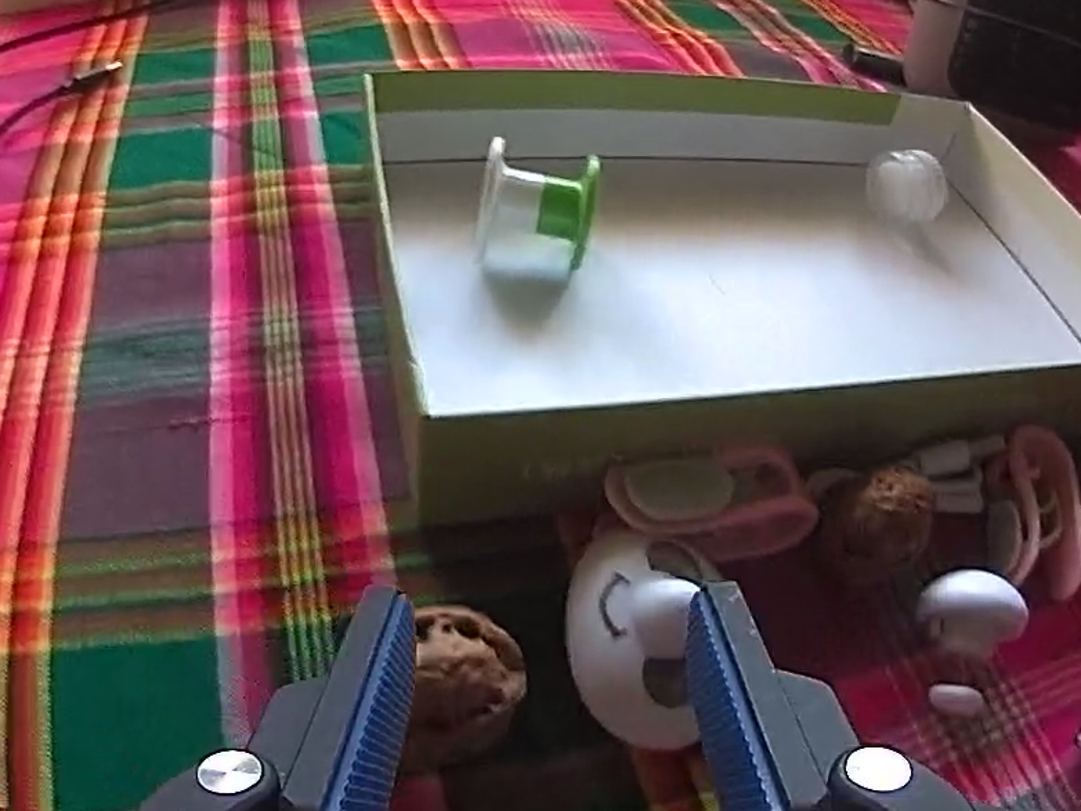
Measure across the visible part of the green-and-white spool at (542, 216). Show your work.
Physical span ~ 3.0 cm
Opposite edges: (480, 207), (591, 224)
Span in the image = sqrt((591 - 480)**2 + (224 - 207)**2) = 112 px
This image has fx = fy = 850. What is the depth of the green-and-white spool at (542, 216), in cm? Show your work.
Depth = focal length * physical span / span in the image = 850 * 3.0 / 112 = 22.8 cm
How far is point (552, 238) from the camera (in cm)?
25.5
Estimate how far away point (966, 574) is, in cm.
16.6
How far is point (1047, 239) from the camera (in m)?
0.274
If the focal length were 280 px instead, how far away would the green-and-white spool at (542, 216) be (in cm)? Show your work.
Depth = focal length * physical span / span in the image = 280 * 3.0 / 112 = 7.5 cm
